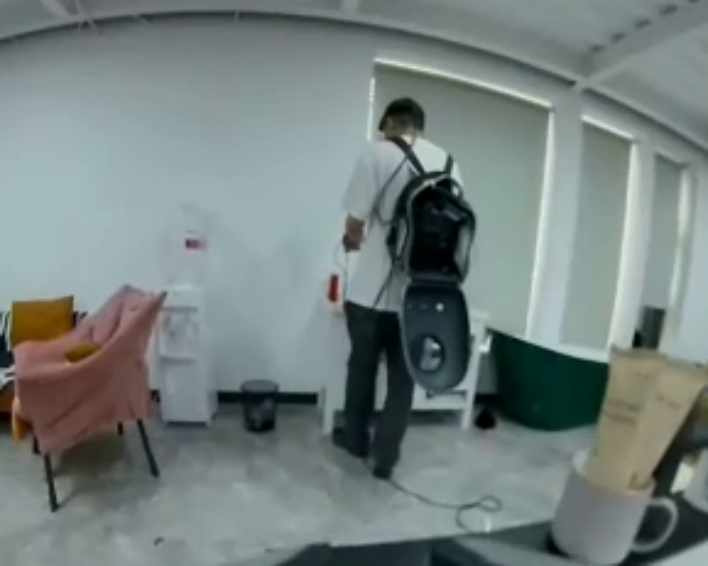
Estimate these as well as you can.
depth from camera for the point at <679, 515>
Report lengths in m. About 0.30 m.
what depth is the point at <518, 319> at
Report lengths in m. I'd estimate 2.90 m.
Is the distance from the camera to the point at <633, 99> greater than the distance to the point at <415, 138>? yes
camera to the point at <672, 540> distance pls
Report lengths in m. Maybe 0.26 m.
